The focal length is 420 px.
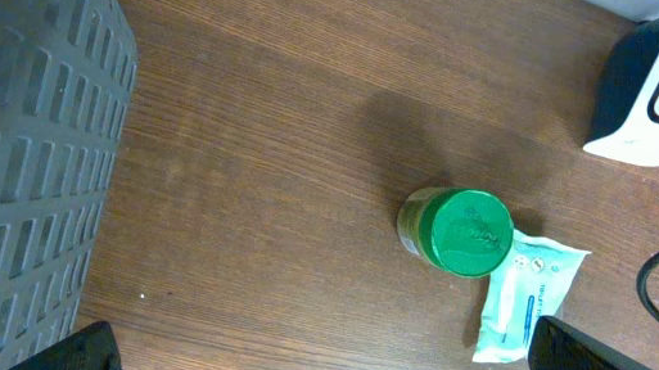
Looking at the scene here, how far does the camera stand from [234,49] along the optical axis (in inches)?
14.43

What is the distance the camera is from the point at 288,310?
0.372 metres

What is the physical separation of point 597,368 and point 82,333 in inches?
3.88

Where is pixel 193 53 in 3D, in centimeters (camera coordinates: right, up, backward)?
(-11.8, 11.3, -36.1)

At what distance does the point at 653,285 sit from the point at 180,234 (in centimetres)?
47.6

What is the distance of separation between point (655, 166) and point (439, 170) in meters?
0.237

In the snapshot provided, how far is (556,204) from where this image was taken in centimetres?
41.3

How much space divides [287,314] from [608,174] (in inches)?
13.76

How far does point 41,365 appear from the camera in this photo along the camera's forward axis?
72 mm

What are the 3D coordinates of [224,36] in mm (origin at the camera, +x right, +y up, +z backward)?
(-92, 129, -365)

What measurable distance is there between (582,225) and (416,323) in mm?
196

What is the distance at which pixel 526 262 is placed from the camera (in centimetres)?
38.0

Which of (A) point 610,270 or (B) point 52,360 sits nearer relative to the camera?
(B) point 52,360

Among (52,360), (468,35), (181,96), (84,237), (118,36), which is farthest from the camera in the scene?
(468,35)

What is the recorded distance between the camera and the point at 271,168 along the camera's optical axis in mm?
371

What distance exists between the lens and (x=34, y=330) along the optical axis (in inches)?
9.28

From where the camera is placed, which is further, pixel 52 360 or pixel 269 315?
pixel 269 315

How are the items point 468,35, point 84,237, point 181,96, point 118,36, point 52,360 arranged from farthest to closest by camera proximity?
point 468,35, point 181,96, point 84,237, point 118,36, point 52,360

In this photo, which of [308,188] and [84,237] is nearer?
[84,237]

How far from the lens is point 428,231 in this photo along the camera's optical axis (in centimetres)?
31.0

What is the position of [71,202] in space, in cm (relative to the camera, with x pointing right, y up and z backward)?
(-15.9, -1.1, -25.4)

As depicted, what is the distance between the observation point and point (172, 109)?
35.8 cm

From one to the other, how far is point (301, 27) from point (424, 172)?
173 millimetres
